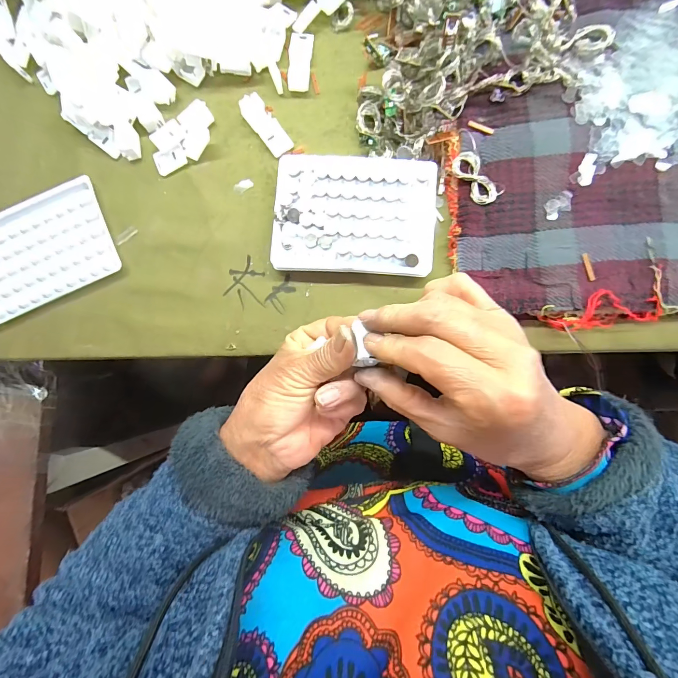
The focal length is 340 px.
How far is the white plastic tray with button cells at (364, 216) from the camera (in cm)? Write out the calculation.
Opposite edges: (274, 214), (437, 214)
Real size: about 13.5 cm
Size in pixels = 437 - 274 = 163 px
Depth = focal length * real size / size in pixels = 340 * 13.5 / 163 = 28.2 cm
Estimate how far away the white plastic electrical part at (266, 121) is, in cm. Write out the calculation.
Opposite edges: (243, 96), (286, 153)
Real size: about 6.3 cm
Size in pixels = sqrt((286 - 243)^2 + (153 - 96)^2) = 71 px
Depth = focal length * real size / size in pixels = 340 * 6.3 / 71 = 30.2 cm
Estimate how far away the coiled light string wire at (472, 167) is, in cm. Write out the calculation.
Opposite edges: (460, 150), (490, 204)
Real size: about 5.0 cm
Size in pixels = sqrt((490 - 460)^2 + (204 - 150)^2) = 62 px
Depth = focal length * real size / size in pixels = 340 * 5.0 / 62 = 27.4 cm
